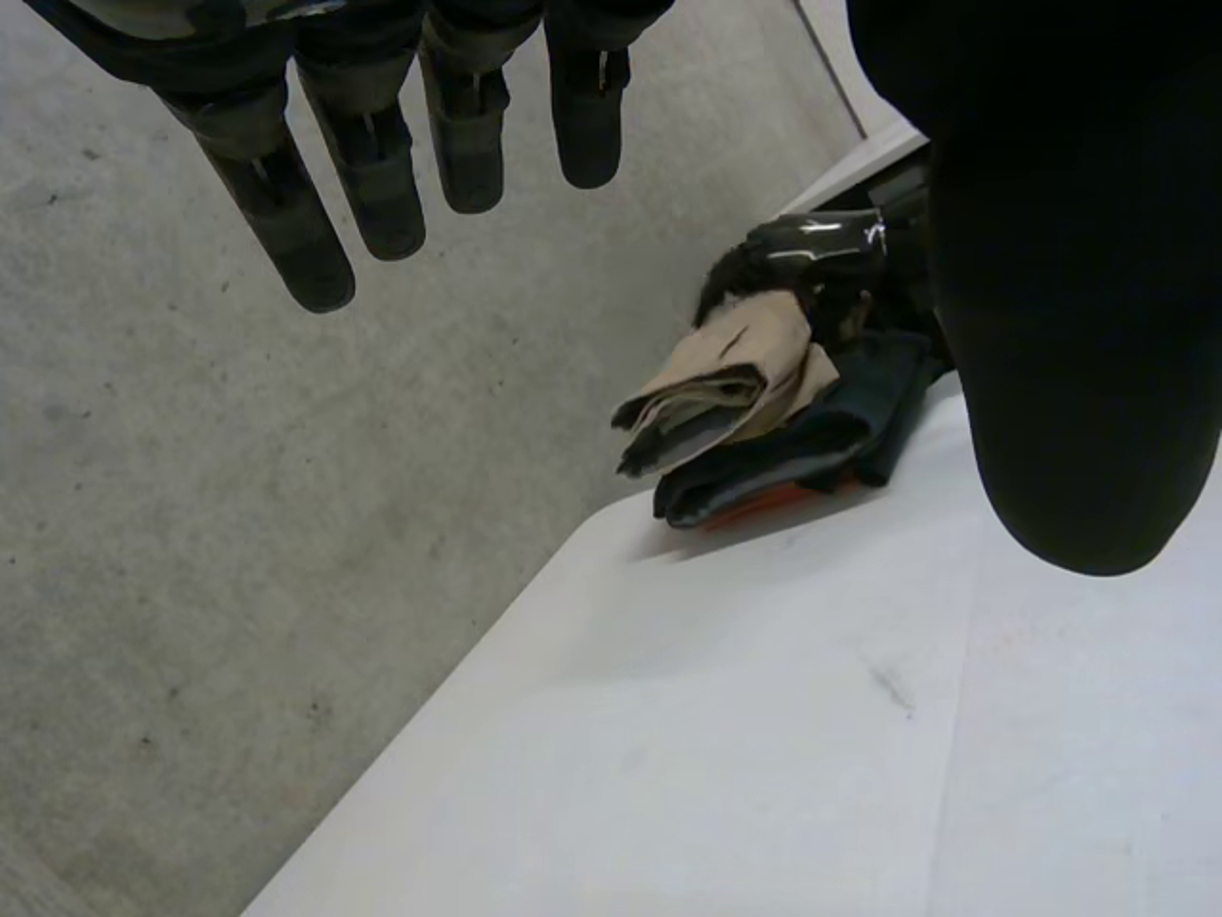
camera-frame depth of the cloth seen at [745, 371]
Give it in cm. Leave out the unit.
56.9
